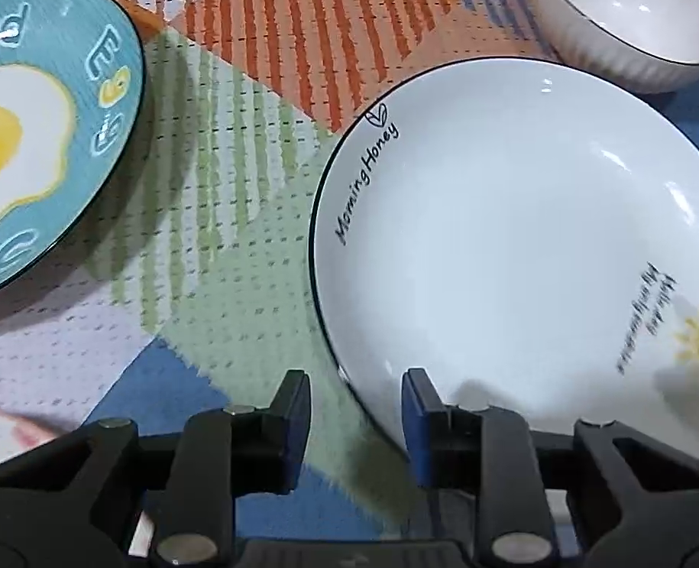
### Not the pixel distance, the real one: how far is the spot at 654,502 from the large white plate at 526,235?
18.2 centimeters

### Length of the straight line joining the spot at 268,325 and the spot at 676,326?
17.7 centimeters

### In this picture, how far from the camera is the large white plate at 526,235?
24.0 centimeters

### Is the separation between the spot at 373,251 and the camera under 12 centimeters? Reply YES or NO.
NO

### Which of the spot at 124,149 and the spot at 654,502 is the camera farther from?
the spot at 124,149

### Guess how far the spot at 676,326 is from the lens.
22.2 centimeters

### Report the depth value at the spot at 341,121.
26.8 centimeters

